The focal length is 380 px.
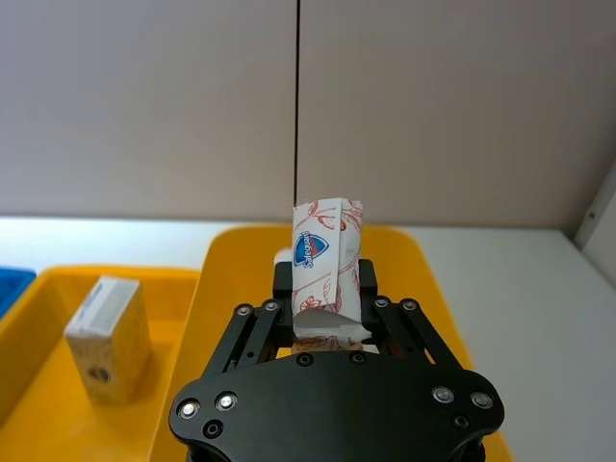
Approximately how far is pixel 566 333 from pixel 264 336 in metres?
0.444

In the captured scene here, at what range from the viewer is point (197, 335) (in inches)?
11.64

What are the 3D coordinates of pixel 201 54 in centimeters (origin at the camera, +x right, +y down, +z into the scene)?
(-11.8, -19.1, 40.9)

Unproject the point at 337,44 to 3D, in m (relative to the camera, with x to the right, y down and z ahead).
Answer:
(0.030, -0.206, 0.418)

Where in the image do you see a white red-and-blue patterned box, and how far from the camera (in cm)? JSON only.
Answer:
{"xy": [325, 258], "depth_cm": 14.8}

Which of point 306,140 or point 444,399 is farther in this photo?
point 306,140

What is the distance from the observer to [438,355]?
0.133 metres

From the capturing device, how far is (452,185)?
53.6cm

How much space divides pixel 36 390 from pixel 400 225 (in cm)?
48.5

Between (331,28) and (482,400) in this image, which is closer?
(482,400)

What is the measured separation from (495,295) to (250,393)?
450 mm

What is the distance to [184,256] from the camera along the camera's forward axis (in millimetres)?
501

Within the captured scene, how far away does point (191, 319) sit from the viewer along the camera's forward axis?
0.927ft

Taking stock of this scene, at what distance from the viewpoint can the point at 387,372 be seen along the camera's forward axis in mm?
117

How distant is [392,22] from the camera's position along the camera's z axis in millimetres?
408

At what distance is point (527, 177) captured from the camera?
0.524m

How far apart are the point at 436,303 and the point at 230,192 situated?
0.332 meters

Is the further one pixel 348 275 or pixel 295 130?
pixel 295 130
